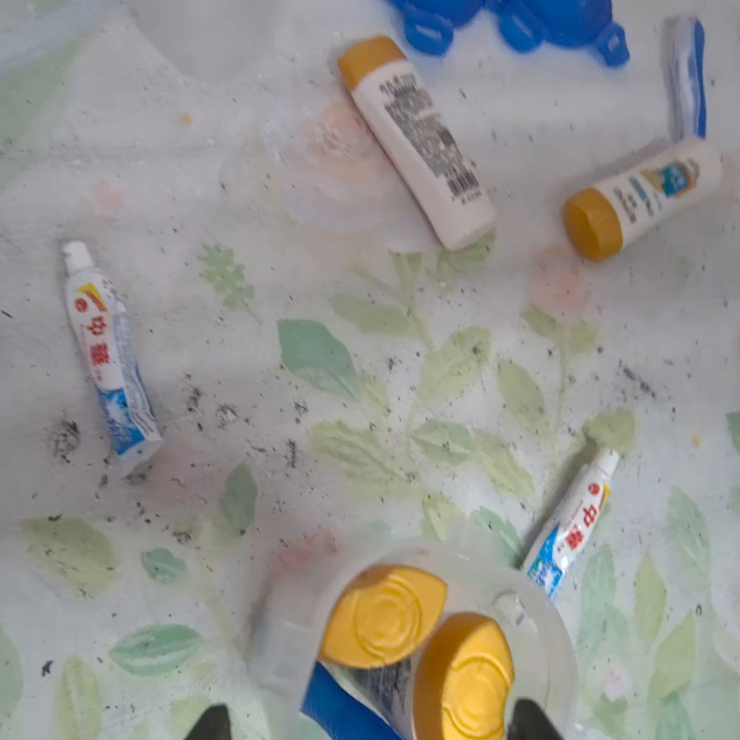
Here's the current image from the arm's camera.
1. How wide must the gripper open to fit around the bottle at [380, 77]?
approximately 3.5 cm
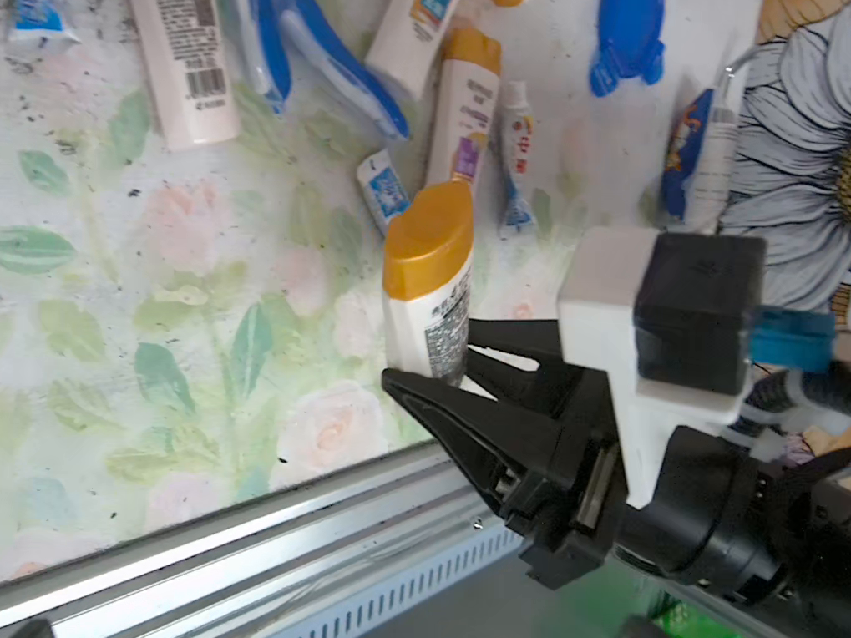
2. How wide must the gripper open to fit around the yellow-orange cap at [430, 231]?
approximately 3.0 cm
